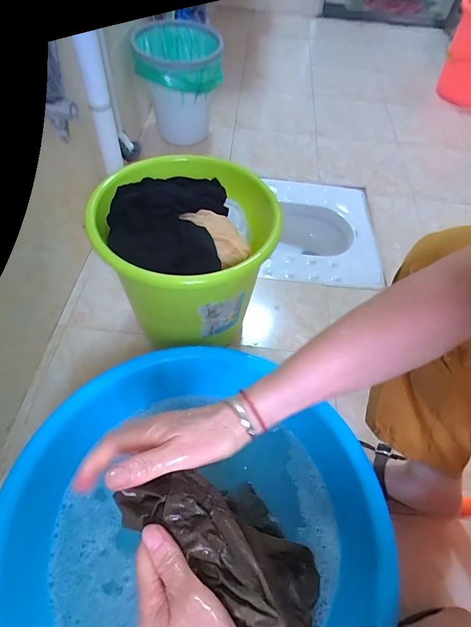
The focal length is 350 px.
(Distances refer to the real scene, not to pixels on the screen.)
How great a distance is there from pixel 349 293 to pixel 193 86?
2.378 feet

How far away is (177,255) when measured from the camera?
1.684 ft

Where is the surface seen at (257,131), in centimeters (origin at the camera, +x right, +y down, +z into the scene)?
(7.7, -64.0, 124.5)

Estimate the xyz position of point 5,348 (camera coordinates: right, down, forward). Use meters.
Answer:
(-0.388, 0.059, 0.597)

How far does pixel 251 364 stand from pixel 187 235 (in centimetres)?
22.6

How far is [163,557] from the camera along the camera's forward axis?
0.271 m

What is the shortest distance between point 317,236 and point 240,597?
39.70 inches

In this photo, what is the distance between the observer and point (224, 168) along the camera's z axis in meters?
0.645

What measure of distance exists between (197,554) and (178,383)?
0.345m

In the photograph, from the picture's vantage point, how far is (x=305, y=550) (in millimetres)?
472

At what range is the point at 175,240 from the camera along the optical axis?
525 mm

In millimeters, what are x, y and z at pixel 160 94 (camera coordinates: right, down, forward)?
(-225, -653, 1054)

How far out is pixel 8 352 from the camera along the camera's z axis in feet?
1.981

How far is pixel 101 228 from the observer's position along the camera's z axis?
1.875ft

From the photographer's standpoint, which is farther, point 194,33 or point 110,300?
point 194,33

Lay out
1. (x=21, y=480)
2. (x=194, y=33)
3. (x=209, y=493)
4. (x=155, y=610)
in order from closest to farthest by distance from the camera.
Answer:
(x=155, y=610)
(x=209, y=493)
(x=21, y=480)
(x=194, y=33)

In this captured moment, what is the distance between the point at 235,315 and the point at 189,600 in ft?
1.535

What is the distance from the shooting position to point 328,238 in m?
1.117

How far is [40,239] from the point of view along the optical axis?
2.345 ft

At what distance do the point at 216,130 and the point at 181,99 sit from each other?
0.172 metres

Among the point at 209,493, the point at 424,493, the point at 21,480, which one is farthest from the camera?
the point at 424,493

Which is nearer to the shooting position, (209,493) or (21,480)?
(209,493)

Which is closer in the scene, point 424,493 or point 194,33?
point 424,493
